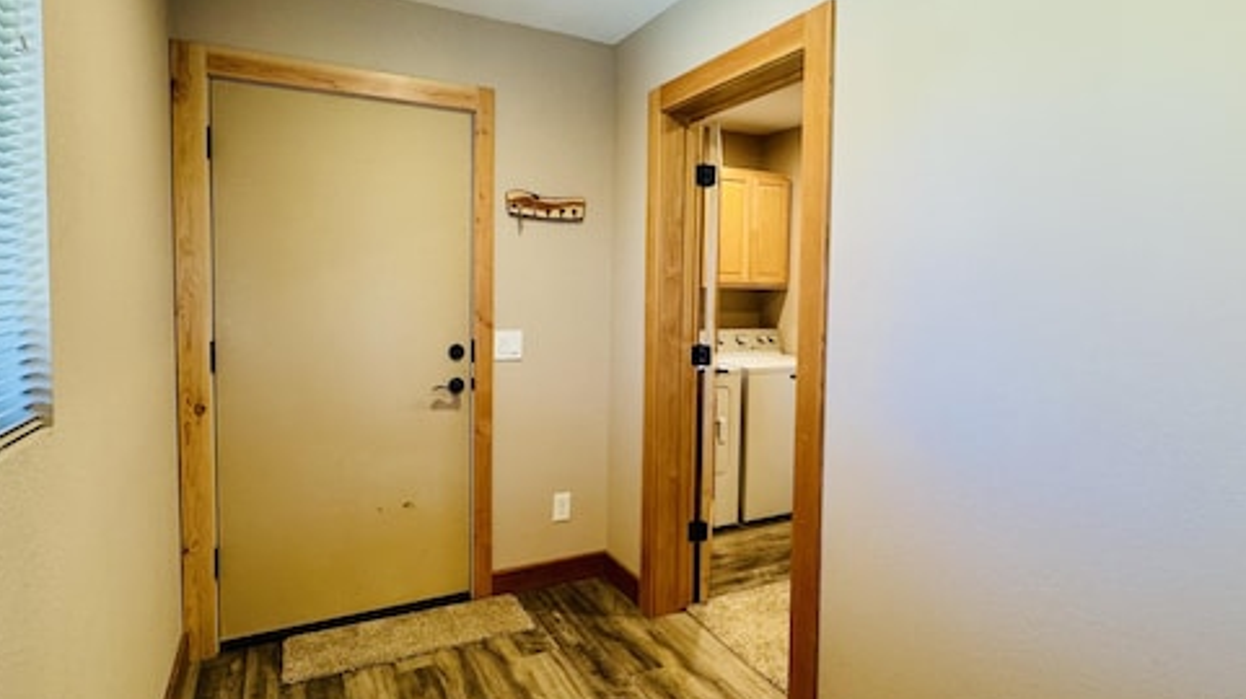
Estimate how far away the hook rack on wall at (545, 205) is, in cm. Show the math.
Edges: (504, 204), (586, 209)
Actual span ≈ 36.1 cm
Span in the image = sqrt((586 - 504)^2 + (209 - 204)^2) = 82 px
Focal length ≈ 670 px
Distance from the camera = focal length * actual span / span in the image = 670 * 36.1 / 82 = 295.0 cm
